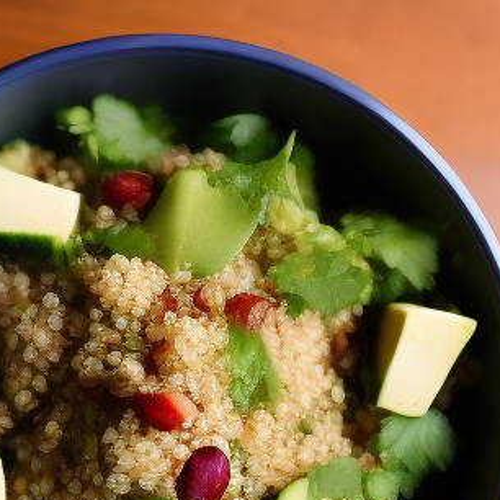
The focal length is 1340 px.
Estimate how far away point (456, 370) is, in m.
0.285
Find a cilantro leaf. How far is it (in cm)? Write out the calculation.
Location: (118, 131)
Endpoints: (56, 116), (169, 146)
Span in the image = √((169 − 56)² + (146 − 116)²) = 117 px
Actual span ≈ 2.4 cm
Distance from the camera = focal length × actual span / span in the image = 1340 × 2.4 / 117 = 27.5 cm
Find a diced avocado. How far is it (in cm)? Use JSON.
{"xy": [0, 205], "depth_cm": 26.9}
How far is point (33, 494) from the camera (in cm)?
27.0
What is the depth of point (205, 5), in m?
0.320
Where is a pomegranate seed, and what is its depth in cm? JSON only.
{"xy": [203, 479], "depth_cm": 25.3}
